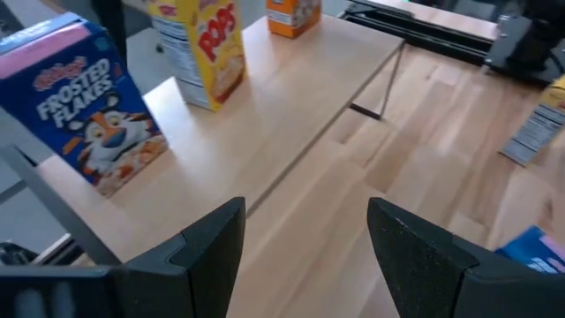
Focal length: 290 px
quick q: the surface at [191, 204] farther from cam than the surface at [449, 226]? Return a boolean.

false

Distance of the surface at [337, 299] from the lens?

~32.4 cm

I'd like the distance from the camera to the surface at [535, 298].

~4.3 cm

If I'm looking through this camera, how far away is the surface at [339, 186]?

~41.4 cm

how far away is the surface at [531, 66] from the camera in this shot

~51.6 cm

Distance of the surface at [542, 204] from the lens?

~38.1 cm

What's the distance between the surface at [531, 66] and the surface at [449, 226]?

~37.8 cm

